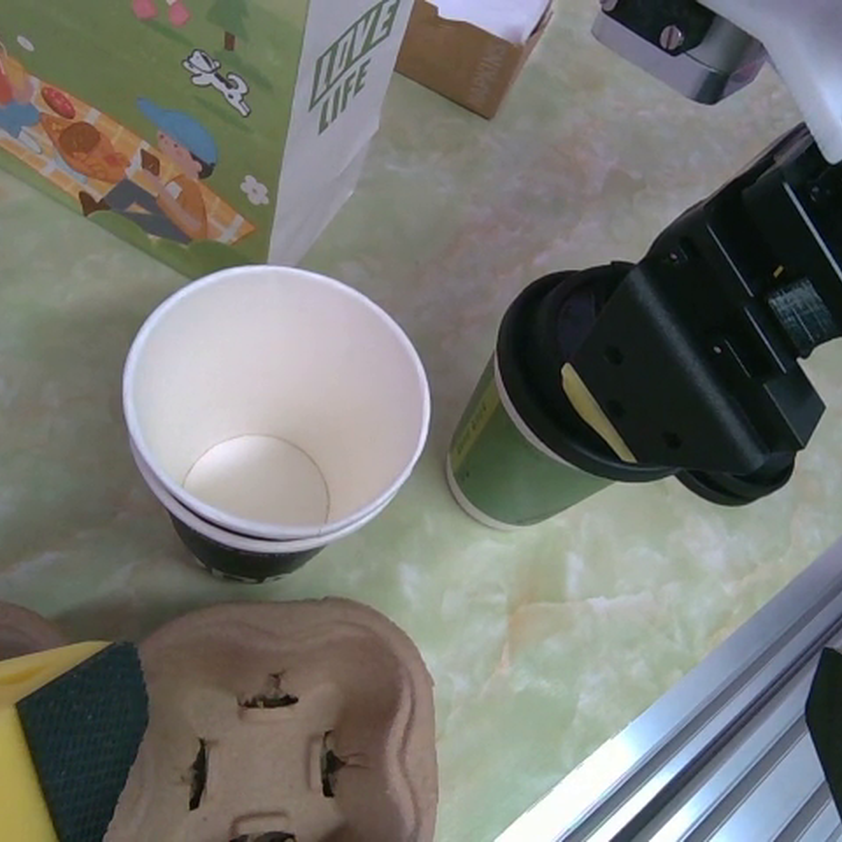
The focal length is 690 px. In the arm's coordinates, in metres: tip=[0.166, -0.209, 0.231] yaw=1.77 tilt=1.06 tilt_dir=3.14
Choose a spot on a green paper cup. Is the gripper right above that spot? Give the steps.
Green paper cup: pixel (511, 465)
Spot straight below the gripper: (293, 738)
Offset right in the picture ≈ 0.066 m
Offset up in the picture ≈ 0.101 m
Picture right, in the arm's axes = (cos(yaw), sin(yaw)) = (cos(1.77), sin(1.77)) = (-0.198, 0.980)
Picture up, in the arm's axes = (-sin(yaw), cos(yaw)) = (-0.980, -0.198)
Move = offset right · picture right + offset up · picture up = 0.066 · (-0.198, 0.980) + 0.101 · (-0.980, -0.198) = (-0.112, 0.045) m
New position = tip + move = (0.166, -0.209) + (-0.112, 0.045) = (0.054, -0.164) m
Distance to move = √((-0.112)² + 0.045²) = 0.121 m
Lined up (within 0.02 m)? 0.121 ≥ 0.02, so no
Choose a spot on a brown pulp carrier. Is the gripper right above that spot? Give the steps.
Brown pulp carrier: pixel (256, 720)
Spot straight below the gripper: (293, 738)
Offset right in the picture ≈ -0.014 m
Offset up in the picture ≈ 0.006 m
Picture right, in the arm's axes = (cos(yaw), sin(yaw)) = (cos(1.77), sin(1.77)) = (-0.198, 0.980)
Picture up, in the arm's axes = (-sin(yaw), cos(yaw)) = (-0.980, -0.198)
Move = offset right · picture right + offset up · picture up = -0.014 · (-0.198, 0.980) + 0.006 · (-0.980, -0.198) = (-0.003, -0.015) m
New position = tip + move = (0.166, -0.209) + (-0.003, -0.015) = (0.163, -0.224) m
Distance to move = √((-0.003)² + (-0.015)²) = 0.015 m
Lined up (within 0.02 m)? 0.015 < 0.02, so yes
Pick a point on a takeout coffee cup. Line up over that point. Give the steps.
Takeout coffee cup: pixel (274, 404)
Spot straight below the gripper: (293, 738)
Offset right in the picture ≈ -0.028 m
Offset up in the picture ≈ 0.122 m
Picture right, in the arm's axes = (cos(yaw), sin(yaw)) = (cos(1.77), sin(1.77)) = (-0.198, 0.980)
Picture up, in the arm's axes = (-sin(yaw), cos(yaw)) = (-0.980, -0.198)
Move = offset right · picture right + offset up · picture up = -0.028 · (-0.198, 0.980) + 0.122 · (-0.980, -0.198) = (-0.114, -0.052) m
New position = tip + move = (0.166, -0.209) + (-0.114, -0.052) = (0.052, -0.261) m
Distance to move = √((-0.114)² + (-0.052)²) = 0.125 m
Lined up already (within 0.02 m)? 0.125 ≥ 0.02, so no
